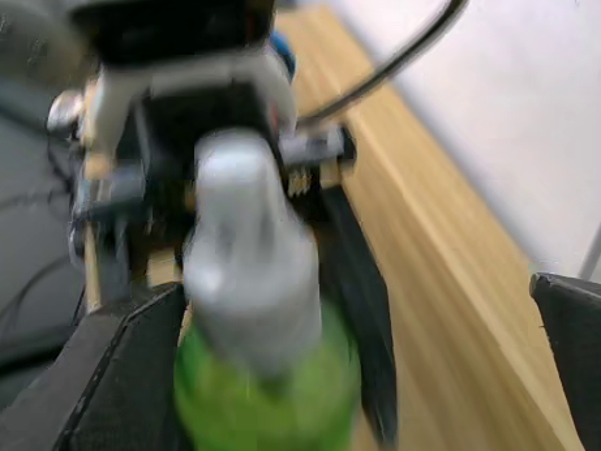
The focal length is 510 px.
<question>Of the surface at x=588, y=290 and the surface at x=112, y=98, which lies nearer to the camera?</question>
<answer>The surface at x=588, y=290</answer>
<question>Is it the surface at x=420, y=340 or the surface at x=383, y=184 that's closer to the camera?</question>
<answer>The surface at x=420, y=340</answer>
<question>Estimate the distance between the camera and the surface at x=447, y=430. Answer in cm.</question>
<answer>26.5 cm</answer>
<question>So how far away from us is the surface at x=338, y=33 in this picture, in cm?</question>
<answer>54.8 cm</answer>
